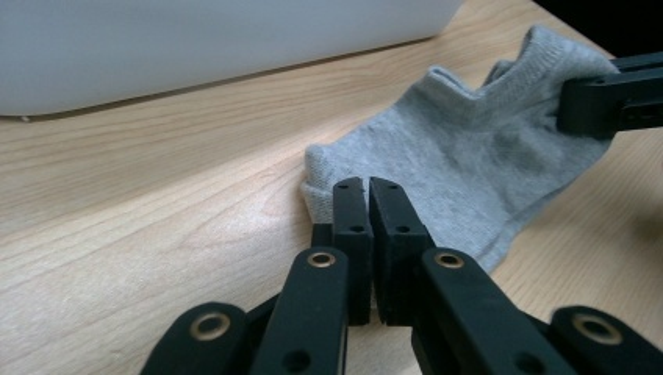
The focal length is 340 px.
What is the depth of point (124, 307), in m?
0.095
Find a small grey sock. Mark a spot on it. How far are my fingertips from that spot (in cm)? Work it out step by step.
Where the fingertips would meet: at (362, 207), depth ~ 11.2 cm
Small grey sock: at (463, 144), depth ~ 16.0 cm
Ahead = object depth - fingertip depth = 16.0 - 11.2 = 4.8 cm
Right of the fingertips ~ 5.2 cm
Down from the fingertips ~ -2.7 cm
Distance = sqrt(ahead**2 + right**2 + down**2) = sqrt(4.8**2 + 5.2**2 + (-2.7)**2) = 7.6 cm
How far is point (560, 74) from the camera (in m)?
0.125
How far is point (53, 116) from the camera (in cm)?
12.4
